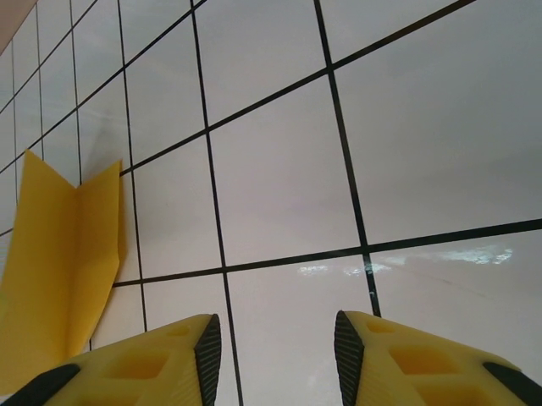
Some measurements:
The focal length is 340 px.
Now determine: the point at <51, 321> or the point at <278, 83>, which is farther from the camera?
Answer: The point at <51, 321>.
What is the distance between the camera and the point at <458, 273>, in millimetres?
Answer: 143 millimeters.
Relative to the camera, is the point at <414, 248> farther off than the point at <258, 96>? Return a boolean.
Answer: False
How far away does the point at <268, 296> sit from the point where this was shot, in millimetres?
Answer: 203 millimeters.
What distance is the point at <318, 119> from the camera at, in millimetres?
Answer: 187 millimeters.
